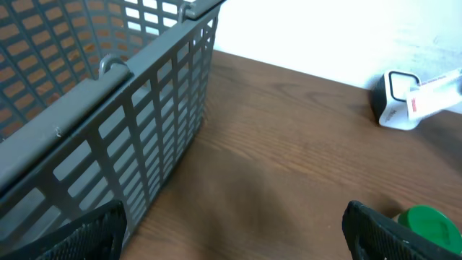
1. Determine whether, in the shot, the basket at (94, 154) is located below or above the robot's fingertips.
above
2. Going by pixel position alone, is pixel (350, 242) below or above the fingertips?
below
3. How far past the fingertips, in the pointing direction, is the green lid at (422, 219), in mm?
154 millimeters
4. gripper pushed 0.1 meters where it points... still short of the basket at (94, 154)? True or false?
false
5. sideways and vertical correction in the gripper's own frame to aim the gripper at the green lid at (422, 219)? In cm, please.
25.1 centimeters right / 16.8 centimeters down
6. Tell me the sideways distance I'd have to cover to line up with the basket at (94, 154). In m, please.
0.091 meters left
